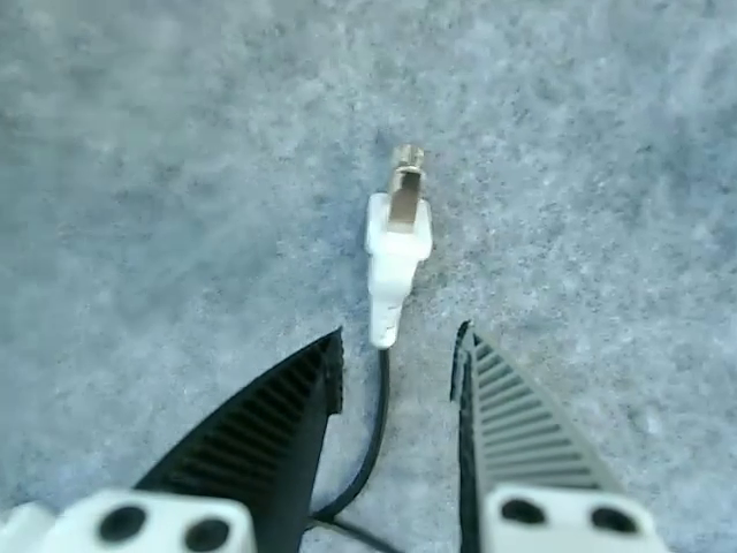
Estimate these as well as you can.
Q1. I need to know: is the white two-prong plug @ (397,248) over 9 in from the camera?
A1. no

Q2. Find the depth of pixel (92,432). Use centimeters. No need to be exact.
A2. about 17 cm

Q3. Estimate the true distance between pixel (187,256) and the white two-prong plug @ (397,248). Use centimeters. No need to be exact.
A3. about 6 cm

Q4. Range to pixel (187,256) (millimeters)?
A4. about 145 mm

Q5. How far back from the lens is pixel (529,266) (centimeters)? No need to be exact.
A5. about 14 cm

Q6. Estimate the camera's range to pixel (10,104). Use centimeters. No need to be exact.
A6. about 13 cm

